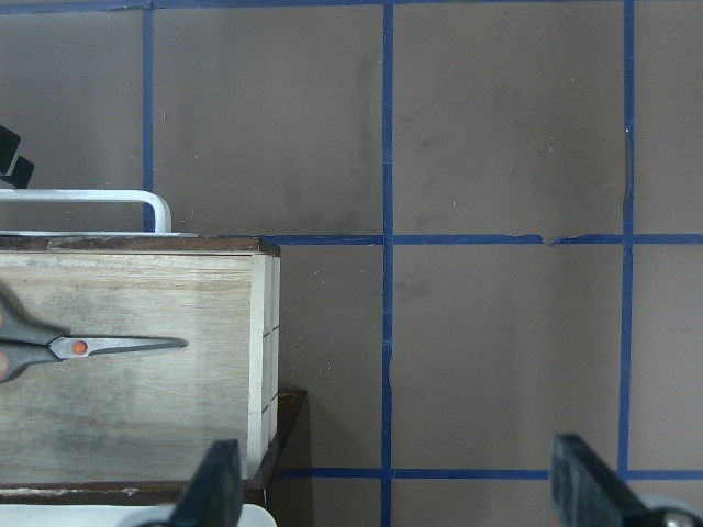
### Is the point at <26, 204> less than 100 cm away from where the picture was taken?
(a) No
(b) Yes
b

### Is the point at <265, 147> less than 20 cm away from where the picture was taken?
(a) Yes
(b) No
b

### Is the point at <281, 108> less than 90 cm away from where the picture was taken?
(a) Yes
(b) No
a

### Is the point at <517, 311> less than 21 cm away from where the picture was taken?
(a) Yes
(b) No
b

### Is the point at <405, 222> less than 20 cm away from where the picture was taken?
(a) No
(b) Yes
a

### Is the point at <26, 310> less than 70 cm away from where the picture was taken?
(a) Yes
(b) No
a

